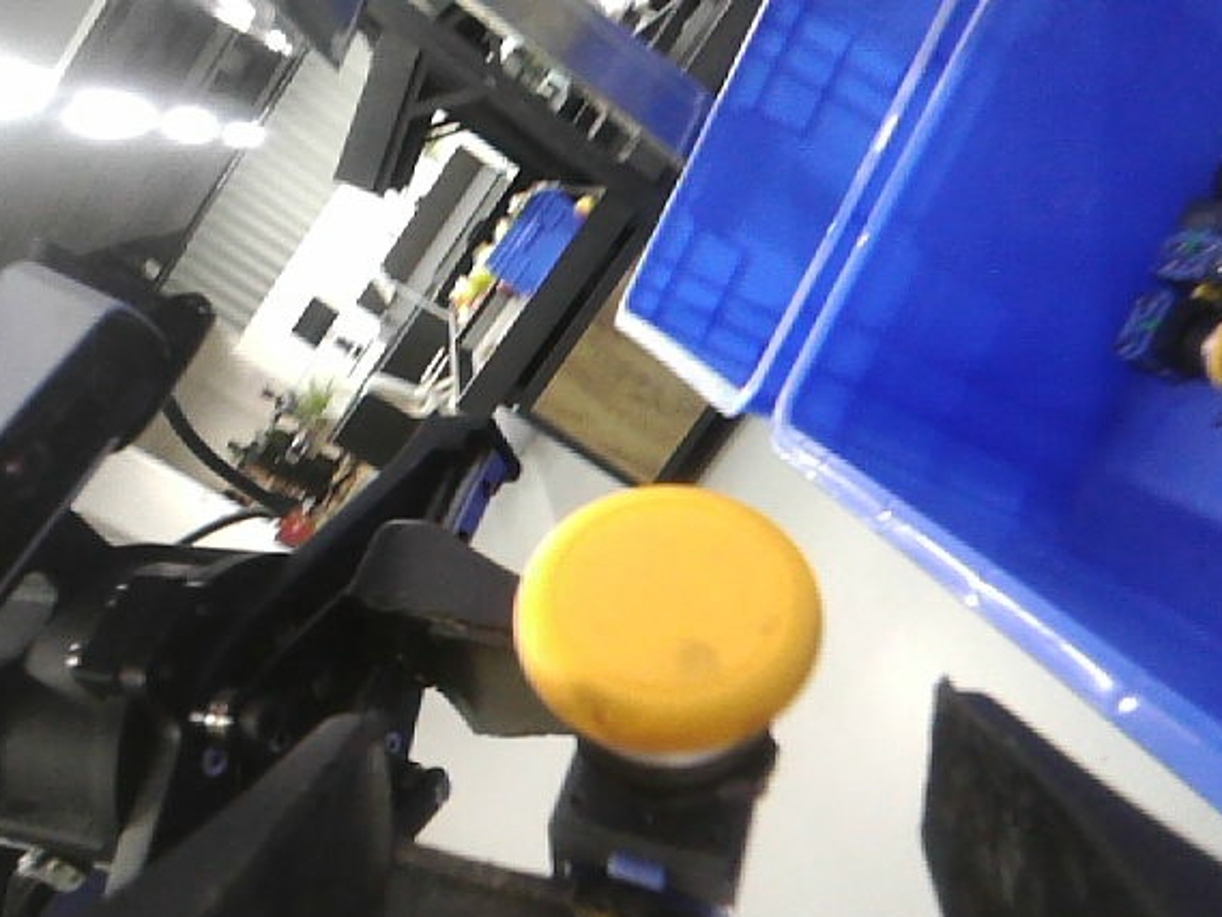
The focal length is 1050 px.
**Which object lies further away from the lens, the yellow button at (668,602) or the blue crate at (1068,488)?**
blue crate

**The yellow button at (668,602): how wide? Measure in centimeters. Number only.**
3.7

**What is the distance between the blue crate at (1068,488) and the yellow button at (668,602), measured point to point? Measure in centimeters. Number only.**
46.5

